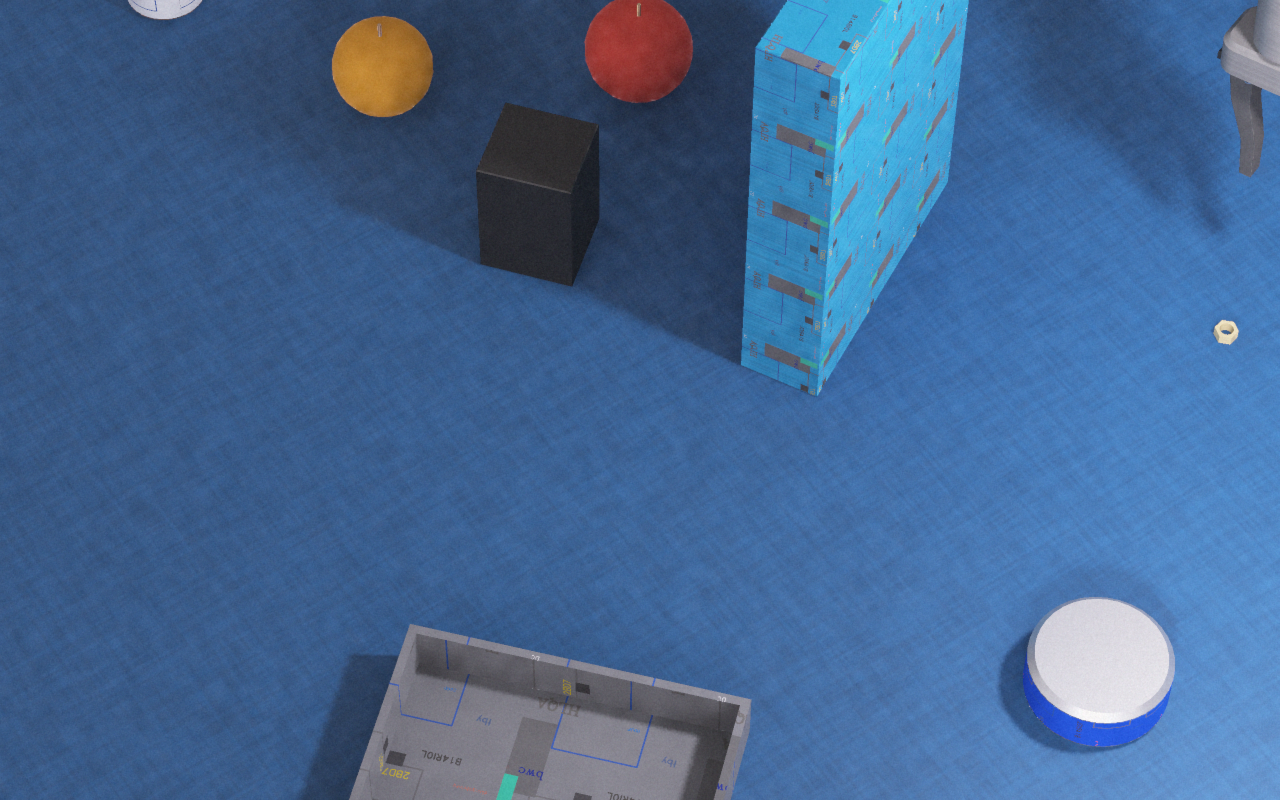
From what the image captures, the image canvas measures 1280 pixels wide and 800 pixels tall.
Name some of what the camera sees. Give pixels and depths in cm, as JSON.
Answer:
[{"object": "can", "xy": [1098, 671], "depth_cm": 205.5}, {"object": "nut", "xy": [1228, 327], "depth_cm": 223.9}]

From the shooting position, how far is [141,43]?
237.8 cm

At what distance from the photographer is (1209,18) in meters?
2.40

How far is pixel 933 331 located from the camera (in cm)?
224.1

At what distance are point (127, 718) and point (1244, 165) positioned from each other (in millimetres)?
738

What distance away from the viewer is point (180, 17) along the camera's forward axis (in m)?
2.39

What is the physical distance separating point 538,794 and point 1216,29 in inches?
28.81

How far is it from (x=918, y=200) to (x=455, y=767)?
481mm

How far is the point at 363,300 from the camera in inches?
88.70

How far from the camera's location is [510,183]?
219.4cm

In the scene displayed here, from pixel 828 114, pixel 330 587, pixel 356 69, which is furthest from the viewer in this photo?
pixel 356 69

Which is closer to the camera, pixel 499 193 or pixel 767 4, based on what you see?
pixel 499 193

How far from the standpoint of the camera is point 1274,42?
205.0cm

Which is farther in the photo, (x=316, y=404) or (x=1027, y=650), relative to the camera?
(x=316, y=404)

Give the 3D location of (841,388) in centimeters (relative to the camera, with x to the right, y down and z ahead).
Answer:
(12.4, -0.7, 221.5)

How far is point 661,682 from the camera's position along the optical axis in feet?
6.72

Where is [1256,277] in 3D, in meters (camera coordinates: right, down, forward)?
(0.389, -0.077, 2.267)

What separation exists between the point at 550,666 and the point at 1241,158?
0.52 m
